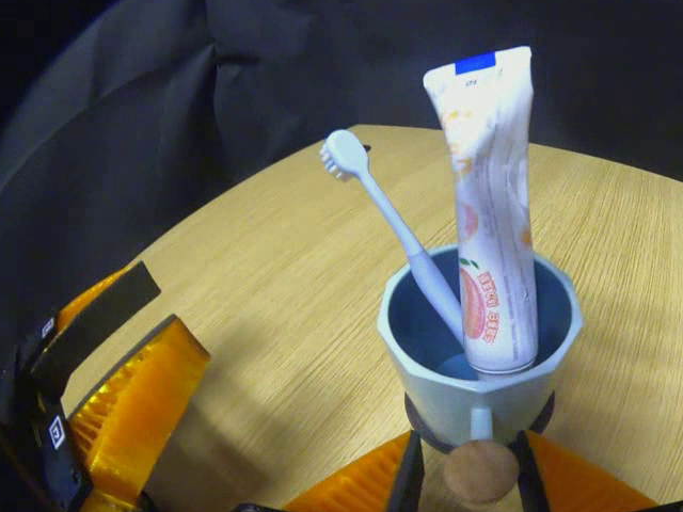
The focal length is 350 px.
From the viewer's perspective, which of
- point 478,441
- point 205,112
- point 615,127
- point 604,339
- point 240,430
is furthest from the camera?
point 205,112

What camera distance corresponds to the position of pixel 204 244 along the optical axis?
1.491ft

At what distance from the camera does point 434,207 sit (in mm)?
361

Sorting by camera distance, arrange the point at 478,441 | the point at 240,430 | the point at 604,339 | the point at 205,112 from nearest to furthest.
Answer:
the point at 478,441
the point at 604,339
the point at 240,430
the point at 205,112

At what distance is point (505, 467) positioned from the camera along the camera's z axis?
7.3 centimetres

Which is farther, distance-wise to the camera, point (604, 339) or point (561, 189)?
point (561, 189)

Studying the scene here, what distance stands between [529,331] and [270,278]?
27.4cm

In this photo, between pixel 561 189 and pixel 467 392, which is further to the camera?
pixel 561 189

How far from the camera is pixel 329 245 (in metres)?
0.355

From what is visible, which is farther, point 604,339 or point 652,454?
point 604,339

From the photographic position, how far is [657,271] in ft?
0.663

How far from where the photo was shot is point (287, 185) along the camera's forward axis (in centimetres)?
52.8

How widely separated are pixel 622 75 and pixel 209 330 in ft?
1.846

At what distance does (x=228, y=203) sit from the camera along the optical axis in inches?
21.39

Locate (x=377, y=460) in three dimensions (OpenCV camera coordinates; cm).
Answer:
(0.7, 8.5, 10.6)

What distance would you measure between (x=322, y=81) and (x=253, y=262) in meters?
0.423

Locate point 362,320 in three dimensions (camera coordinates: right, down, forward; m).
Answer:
(0.015, 0.056, 0.261)

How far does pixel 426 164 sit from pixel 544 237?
0.732 feet

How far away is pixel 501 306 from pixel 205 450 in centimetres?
24.6

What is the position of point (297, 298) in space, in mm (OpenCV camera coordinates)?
(-41, 41, 305)

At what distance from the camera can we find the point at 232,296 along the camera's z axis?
13.48 inches

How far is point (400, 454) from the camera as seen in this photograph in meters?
0.109

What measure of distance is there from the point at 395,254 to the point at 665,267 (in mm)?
256
